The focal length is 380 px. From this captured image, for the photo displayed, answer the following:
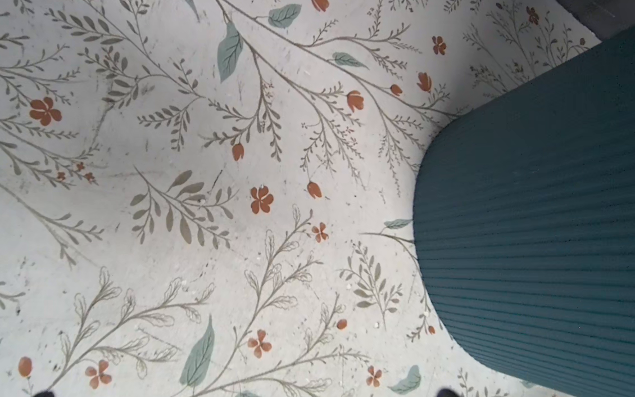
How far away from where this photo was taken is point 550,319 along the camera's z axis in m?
0.228

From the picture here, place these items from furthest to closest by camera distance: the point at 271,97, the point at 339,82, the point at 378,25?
1. the point at 378,25
2. the point at 339,82
3. the point at 271,97

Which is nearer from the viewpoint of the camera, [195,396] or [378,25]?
[195,396]

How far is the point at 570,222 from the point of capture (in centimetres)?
21.0

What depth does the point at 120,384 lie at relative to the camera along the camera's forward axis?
174 millimetres

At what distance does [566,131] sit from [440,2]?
0.188 m

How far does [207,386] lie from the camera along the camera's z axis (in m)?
0.198

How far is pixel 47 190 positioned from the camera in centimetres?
16.8

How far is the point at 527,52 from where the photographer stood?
1.361ft

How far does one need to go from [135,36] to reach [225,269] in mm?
138

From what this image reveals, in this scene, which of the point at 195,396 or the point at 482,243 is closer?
the point at 195,396

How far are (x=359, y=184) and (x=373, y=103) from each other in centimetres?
6.1

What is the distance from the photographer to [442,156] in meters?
0.296

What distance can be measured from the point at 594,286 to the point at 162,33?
254 millimetres

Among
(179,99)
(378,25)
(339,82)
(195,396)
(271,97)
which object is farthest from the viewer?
(378,25)

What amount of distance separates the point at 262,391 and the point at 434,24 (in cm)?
30.4

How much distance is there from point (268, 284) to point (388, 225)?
4.00 inches

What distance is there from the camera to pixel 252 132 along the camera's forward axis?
0.237 meters

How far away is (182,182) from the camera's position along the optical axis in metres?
0.207

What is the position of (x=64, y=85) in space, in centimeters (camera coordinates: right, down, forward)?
(-13.5, -5.7, 17.9)

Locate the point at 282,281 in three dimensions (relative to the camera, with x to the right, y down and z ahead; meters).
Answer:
(-0.023, 0.047, 0.233)

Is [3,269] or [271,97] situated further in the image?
[271,97]

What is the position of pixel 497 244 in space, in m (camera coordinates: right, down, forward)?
(0.099, 0.024, 0.243)
